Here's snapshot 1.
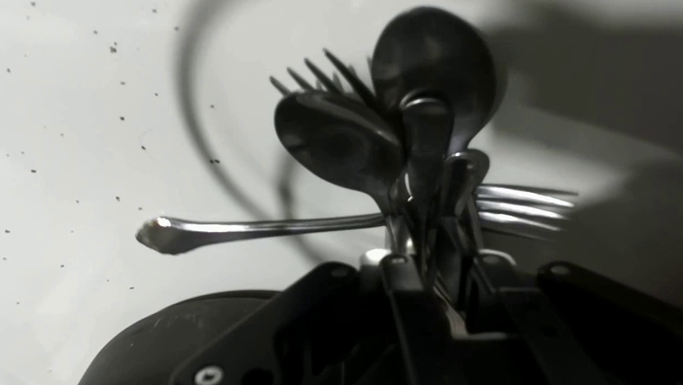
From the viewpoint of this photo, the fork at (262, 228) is 7.2 in away.
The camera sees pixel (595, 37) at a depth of 5.3 in.
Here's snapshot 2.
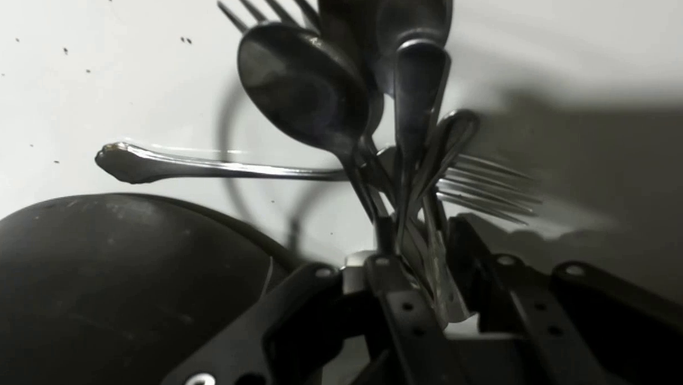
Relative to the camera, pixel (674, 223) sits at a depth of 6.6 in.
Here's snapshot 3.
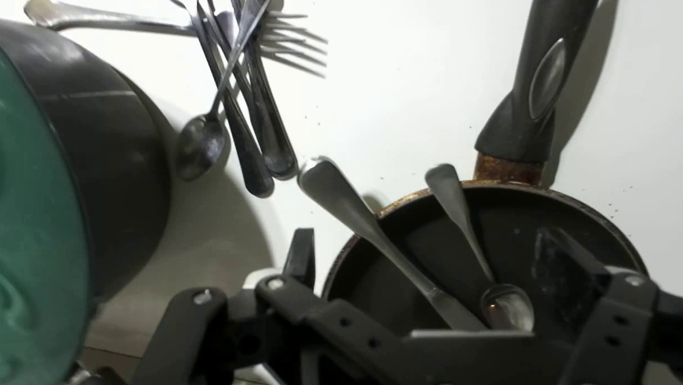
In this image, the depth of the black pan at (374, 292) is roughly 11.2 in.
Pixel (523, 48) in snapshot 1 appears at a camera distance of 5.4 in.
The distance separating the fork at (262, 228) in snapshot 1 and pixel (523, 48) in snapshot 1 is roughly 4.9 in.
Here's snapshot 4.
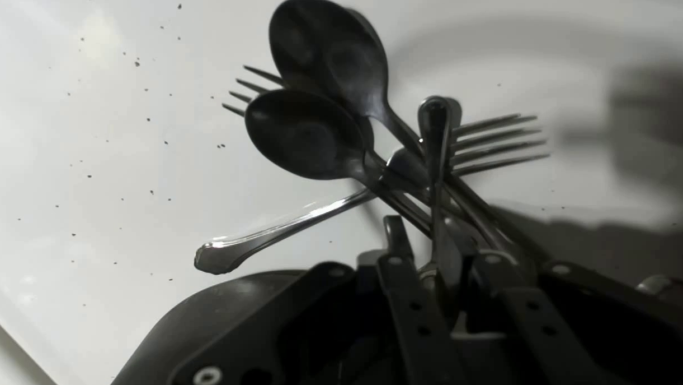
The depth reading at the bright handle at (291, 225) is 8.4 in.
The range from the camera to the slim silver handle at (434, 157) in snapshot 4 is 7.3 in.
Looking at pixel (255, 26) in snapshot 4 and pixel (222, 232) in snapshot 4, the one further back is pixel (222, 232) in snapshot 4.
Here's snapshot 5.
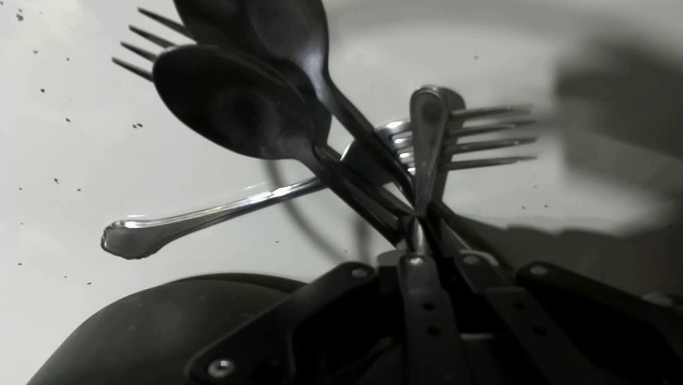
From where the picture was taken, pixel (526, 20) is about 5.4 in away.
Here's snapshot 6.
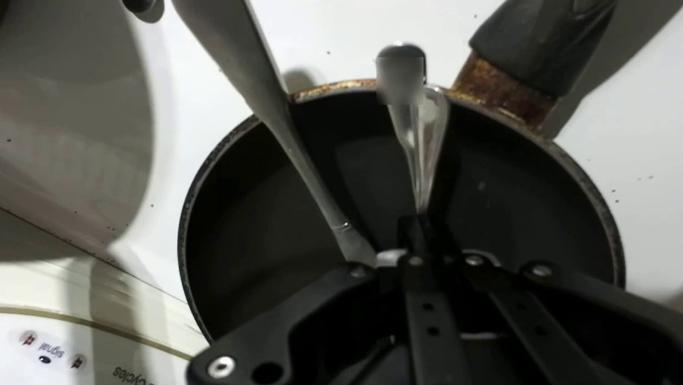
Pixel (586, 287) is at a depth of 4.3 in.
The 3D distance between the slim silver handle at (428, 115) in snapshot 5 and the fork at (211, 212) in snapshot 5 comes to 3.9 in.
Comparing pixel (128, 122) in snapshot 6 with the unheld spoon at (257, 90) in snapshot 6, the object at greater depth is pixel (128, 122) in snapshot 6.
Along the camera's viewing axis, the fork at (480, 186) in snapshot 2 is 6.6 in out.
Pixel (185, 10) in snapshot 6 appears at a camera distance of 5.2 in.
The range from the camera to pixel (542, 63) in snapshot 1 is 5.5 in.
